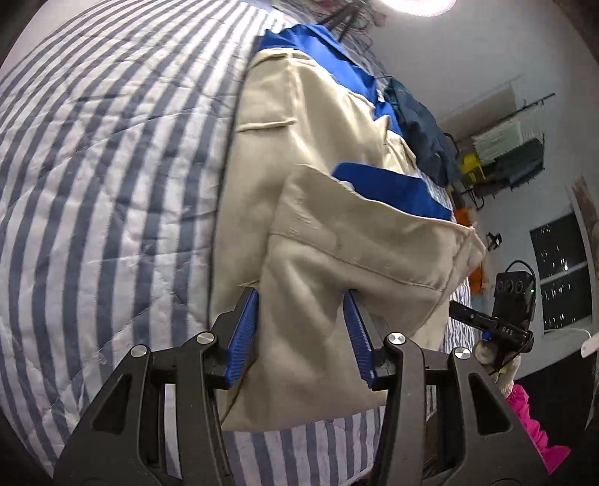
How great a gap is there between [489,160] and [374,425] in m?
2.778

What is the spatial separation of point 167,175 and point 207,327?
0.335ft

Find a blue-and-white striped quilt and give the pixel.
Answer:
(105, 179)

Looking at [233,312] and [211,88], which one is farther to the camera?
[211,88]

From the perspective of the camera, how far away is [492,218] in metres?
2.762

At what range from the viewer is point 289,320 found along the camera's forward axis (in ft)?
0.352

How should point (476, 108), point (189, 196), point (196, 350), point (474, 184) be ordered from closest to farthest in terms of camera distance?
point (196, 350), point (189, 196), point (476, 108), point (474, 184)

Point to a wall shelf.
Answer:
[505,149]

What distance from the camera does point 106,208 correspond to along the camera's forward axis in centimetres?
10.0

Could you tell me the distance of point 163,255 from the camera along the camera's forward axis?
0.392 ft

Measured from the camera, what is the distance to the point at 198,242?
0.447 feet

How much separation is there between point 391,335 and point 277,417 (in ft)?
0.265

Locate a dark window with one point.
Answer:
(563,280)

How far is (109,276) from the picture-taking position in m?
0.094

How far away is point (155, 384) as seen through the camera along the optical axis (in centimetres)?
5.6

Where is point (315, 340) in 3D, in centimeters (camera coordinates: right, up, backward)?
(0.8, -5.1, -10.5)

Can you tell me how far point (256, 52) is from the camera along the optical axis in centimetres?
24.7

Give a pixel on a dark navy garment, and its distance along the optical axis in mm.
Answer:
[427, 138], 478 mm

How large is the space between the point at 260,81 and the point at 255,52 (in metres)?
0.147

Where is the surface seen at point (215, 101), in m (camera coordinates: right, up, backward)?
(-0.078, 0.127, -0.175)
